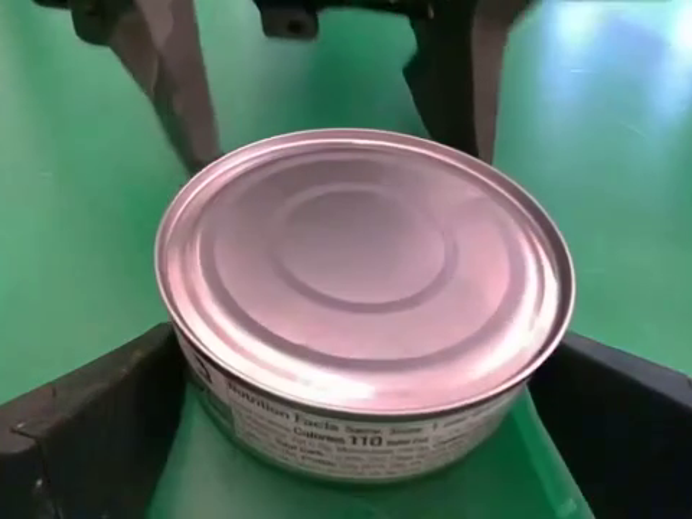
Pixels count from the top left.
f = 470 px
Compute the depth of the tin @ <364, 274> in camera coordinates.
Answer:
~98 mm
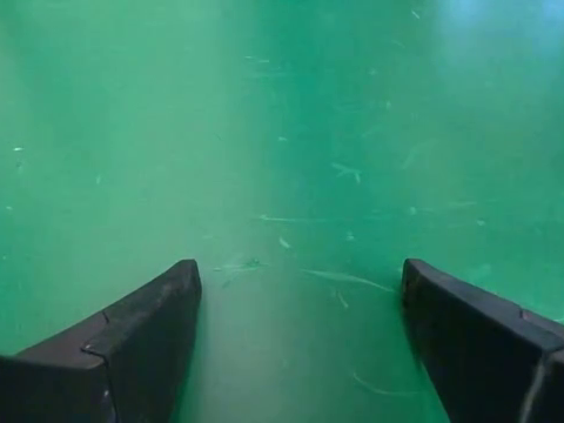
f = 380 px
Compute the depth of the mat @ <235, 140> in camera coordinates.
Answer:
~138 mm
